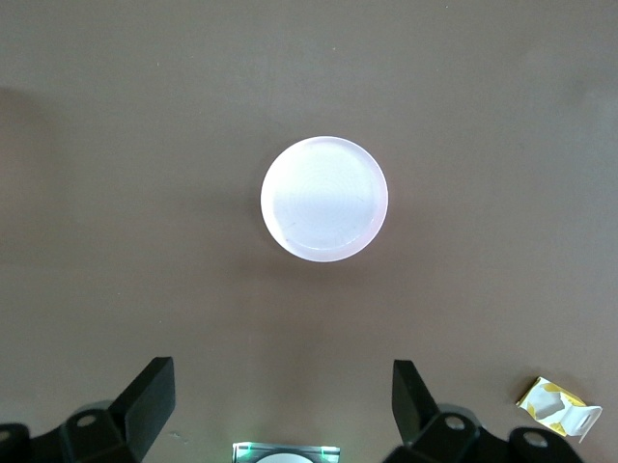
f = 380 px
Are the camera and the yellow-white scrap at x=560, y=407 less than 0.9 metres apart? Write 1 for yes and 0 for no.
1
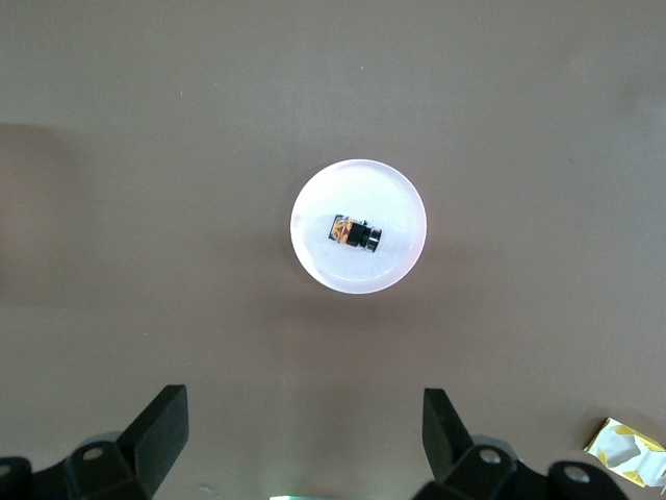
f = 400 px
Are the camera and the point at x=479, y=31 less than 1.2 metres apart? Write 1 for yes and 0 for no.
1
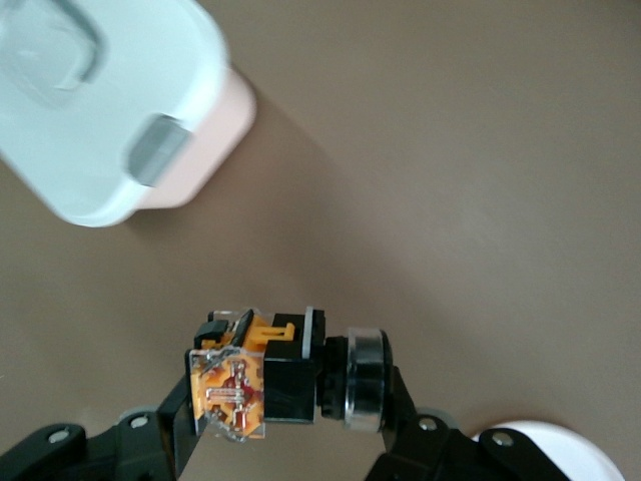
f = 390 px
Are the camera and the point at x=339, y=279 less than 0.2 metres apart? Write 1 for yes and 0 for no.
0
